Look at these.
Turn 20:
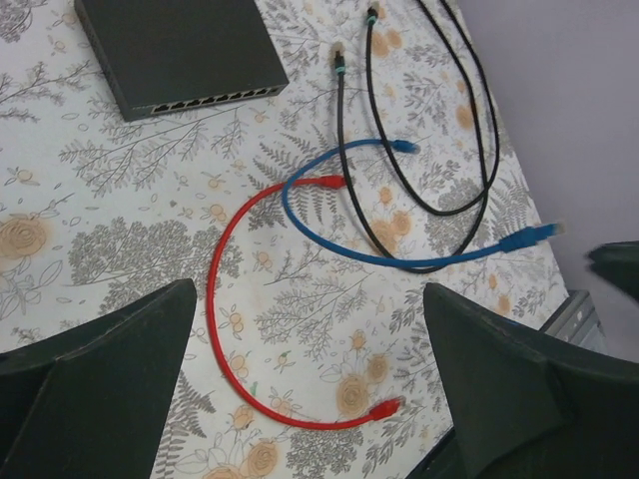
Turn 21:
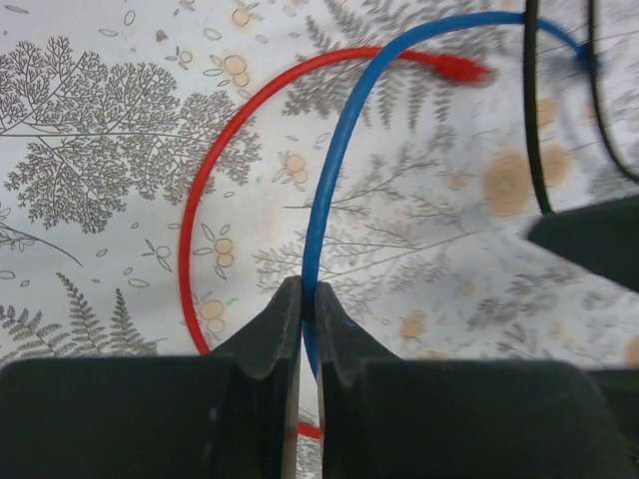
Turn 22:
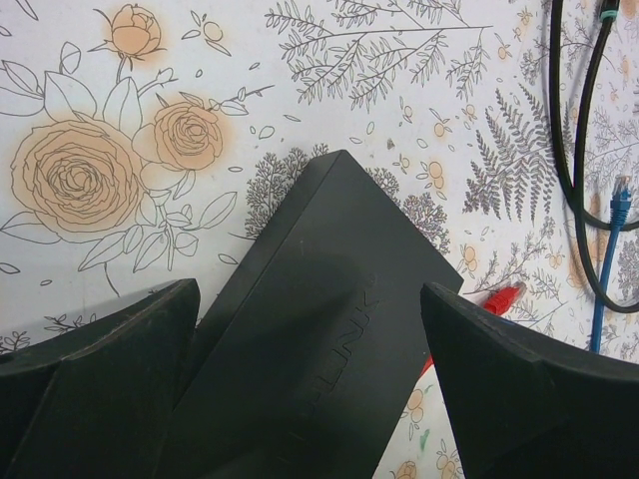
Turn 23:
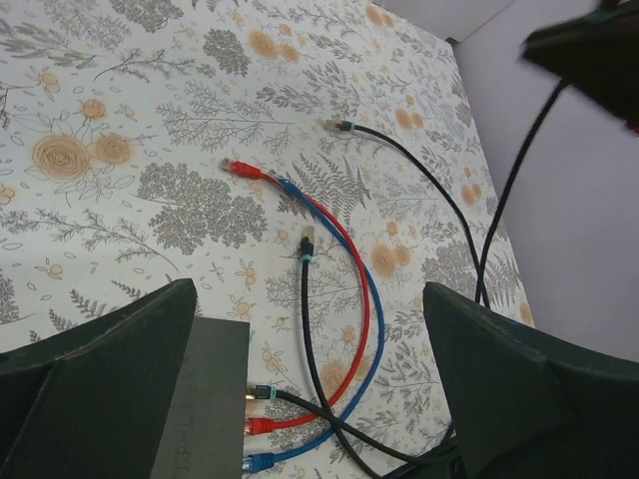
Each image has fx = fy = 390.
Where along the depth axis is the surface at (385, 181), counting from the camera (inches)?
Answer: That's 22.1 inches.
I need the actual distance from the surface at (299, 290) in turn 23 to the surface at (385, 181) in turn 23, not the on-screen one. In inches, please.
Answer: Close to 9.2 inches.
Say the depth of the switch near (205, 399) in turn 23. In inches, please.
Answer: It's about 12.0 inches away.
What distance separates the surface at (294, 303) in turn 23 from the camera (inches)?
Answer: The depth is 16.1 inches.
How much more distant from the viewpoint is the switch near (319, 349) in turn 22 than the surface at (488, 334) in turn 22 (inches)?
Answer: That's about 2.4 inches.
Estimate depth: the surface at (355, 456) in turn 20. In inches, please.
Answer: It's 14.8 inches away.
